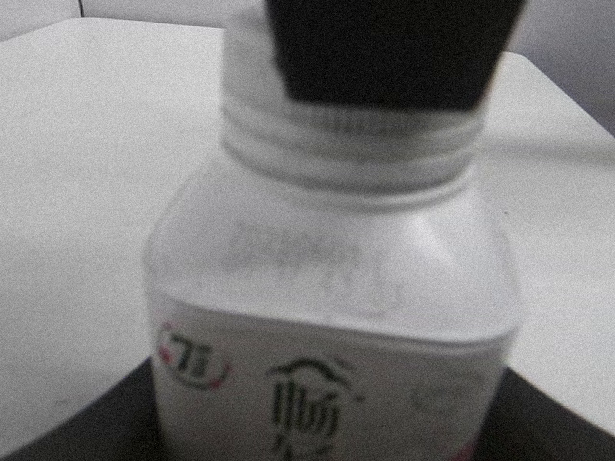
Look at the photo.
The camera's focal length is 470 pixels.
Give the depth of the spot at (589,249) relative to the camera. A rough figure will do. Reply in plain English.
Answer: 0.22 m, roughly.
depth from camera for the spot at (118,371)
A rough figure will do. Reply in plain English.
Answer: I'd say 0.14 m.
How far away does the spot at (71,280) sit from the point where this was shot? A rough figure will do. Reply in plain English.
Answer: Looks like 0.18 m.
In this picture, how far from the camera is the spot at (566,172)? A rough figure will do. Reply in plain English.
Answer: Maybe 0.28 m.
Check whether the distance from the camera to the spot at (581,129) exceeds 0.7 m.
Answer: no
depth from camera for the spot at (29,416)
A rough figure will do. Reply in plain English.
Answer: That's 0.13 m.
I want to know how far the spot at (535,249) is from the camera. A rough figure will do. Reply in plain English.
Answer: Around 0.21 m.
